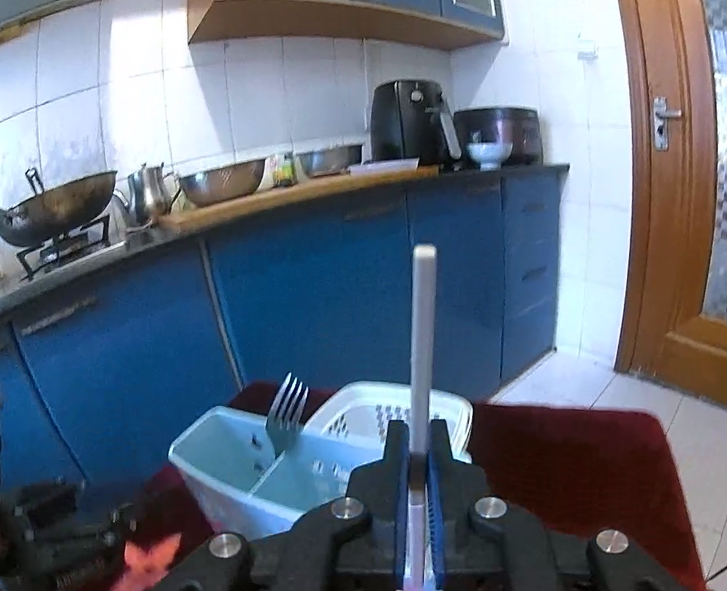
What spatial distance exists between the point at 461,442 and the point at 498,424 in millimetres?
153

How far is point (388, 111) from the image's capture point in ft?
3.715

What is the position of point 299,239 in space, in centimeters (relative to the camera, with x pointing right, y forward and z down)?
(-12.6, 76.8, -11.1)

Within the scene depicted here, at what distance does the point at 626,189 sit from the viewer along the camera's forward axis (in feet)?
3.715

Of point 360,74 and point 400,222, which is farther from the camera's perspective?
point 360,74

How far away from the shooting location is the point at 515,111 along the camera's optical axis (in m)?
1.177

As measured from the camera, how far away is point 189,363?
680mm

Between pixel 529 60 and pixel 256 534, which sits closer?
pixel 256 534

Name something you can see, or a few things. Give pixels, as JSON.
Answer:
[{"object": "white chopstick", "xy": [422, 335]}]

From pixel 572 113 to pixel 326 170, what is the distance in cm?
92.1

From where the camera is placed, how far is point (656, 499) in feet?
0.841

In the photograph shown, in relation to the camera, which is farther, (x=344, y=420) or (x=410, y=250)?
(x=410, y=250)

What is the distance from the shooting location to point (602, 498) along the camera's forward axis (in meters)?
0.280

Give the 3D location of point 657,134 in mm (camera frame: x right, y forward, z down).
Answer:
(940, 961, -567)

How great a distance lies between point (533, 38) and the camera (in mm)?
1195

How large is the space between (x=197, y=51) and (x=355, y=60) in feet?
1.909

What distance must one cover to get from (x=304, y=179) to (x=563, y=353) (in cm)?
126.5

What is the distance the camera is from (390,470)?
0.296 ft
